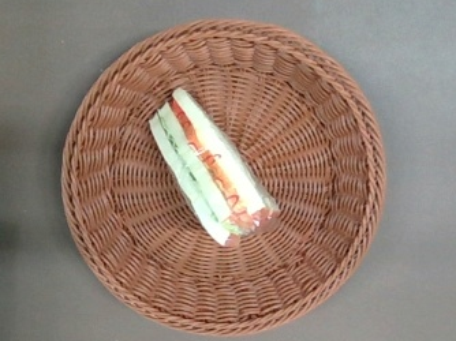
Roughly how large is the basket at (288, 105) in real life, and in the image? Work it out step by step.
Physical size ≈ 29.0 cm
Edge pixels: (62, 178), (384, 178)
Apparent size = 384 - 62 = 322 px
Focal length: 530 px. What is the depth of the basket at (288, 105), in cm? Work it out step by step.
Depth = focal length × physical size / apparent size = 530 × 29.0 / 322 = 47.7 cm
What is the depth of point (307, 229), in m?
0.535
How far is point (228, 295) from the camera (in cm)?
54.5
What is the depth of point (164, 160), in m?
0.508
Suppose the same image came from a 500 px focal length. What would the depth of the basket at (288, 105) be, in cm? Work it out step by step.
Depth = focal length × physical size / apparent size = 500 × 29.0 / 322 = 45.0 cm
